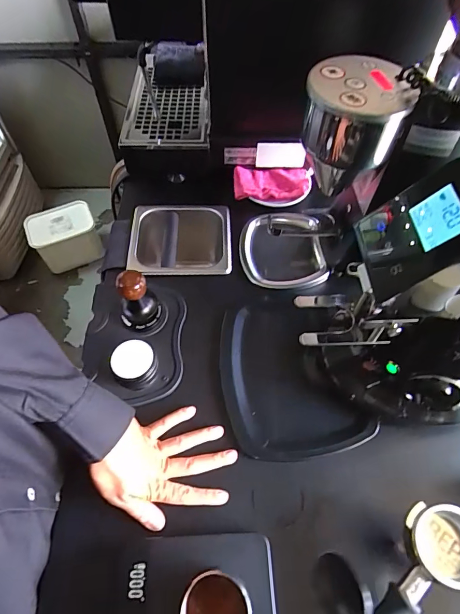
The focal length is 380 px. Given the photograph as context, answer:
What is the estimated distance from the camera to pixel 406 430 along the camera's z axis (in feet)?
1.62

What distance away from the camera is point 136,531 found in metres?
0.42

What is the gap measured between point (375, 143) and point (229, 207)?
1.052 feet

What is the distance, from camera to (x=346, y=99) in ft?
1.30

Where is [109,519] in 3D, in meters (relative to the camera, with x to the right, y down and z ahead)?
(-0.136, 0.239, 0.426)

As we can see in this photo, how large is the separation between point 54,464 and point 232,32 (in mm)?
826

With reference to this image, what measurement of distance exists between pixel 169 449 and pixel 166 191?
20.29 inches

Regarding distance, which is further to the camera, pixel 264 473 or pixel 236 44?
pixel 236 44

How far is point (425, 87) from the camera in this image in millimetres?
394

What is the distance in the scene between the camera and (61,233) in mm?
1653

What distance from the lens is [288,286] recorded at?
1.991 feet

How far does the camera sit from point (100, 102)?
159.1cm

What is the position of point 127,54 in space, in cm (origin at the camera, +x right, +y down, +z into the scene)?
(-36.7, -90.0, 134.6)

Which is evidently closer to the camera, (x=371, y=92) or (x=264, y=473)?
(x=371, y=92)

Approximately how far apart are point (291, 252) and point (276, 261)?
0.04 m

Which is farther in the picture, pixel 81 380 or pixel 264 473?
pixel 264 473

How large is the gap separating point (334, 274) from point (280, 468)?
12.18 inches

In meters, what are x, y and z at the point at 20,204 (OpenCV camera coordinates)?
(-0.909, -0.445, 1.641)

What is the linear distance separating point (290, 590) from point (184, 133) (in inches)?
28.11

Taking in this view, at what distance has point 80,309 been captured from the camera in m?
1.76

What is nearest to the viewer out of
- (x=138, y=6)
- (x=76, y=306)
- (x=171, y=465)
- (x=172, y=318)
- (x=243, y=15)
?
(x=171, y=465)

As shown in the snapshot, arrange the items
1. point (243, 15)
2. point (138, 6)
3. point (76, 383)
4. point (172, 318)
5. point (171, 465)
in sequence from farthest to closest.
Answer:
1. point (138, 6)
2. point (243, 15)
3. point (172, 318)
4. point (171, 465)
5. point (76, 383)

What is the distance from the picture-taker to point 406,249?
0.37 metres
